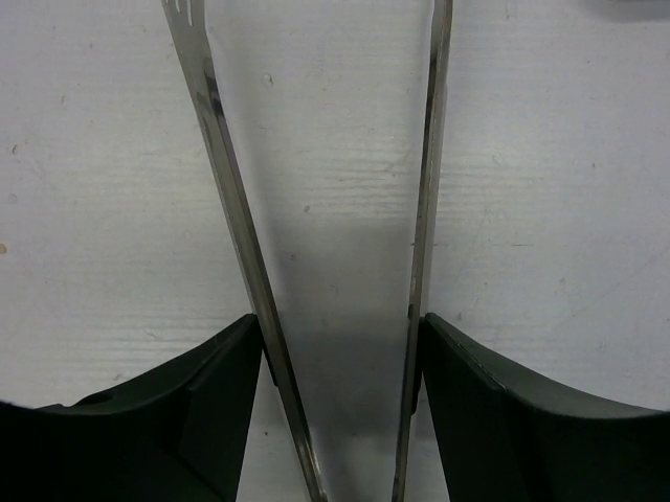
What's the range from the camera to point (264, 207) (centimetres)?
approx. 15.5 centimetres
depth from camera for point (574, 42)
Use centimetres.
approx. 14.6 centimetres
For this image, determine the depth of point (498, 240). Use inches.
approx. 5.9 inches
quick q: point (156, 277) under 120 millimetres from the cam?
no
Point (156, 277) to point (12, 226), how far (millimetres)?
approx. 62 millimetres
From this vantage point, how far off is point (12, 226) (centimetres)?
approx. 16.0 centimetres
